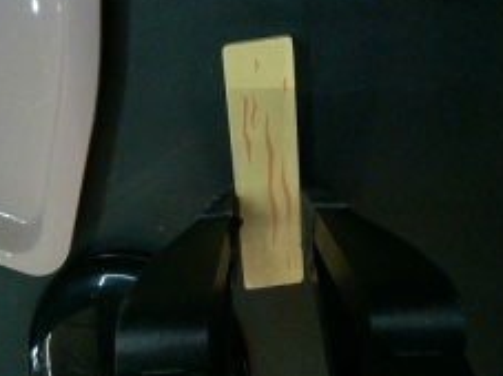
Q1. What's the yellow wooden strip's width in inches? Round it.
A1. 1 inch

